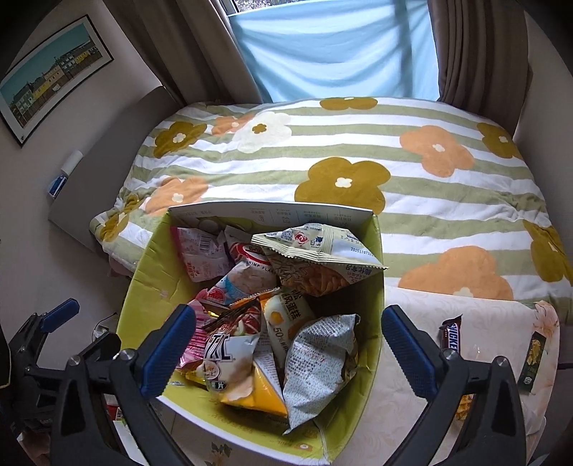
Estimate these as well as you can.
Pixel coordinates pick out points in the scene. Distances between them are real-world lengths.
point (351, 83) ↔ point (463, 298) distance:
124.2 cm
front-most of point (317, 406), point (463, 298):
point (317, 406)
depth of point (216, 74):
101.0 cm
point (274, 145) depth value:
79.9 cm
